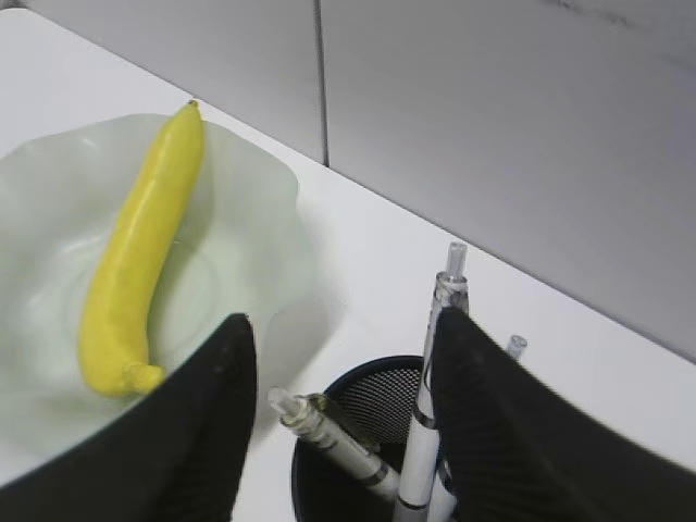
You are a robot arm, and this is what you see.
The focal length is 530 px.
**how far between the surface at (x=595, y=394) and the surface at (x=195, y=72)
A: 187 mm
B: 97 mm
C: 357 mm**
C

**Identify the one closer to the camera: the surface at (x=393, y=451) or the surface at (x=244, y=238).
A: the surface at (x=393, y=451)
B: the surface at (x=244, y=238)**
A

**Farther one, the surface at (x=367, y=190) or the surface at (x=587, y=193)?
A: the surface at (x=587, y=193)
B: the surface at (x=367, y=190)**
B

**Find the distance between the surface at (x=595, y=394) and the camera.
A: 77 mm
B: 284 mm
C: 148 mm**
B

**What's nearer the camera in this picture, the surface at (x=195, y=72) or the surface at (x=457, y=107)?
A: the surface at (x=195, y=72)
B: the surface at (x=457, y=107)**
B

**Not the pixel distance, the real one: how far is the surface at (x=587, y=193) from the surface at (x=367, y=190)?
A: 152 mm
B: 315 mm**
A

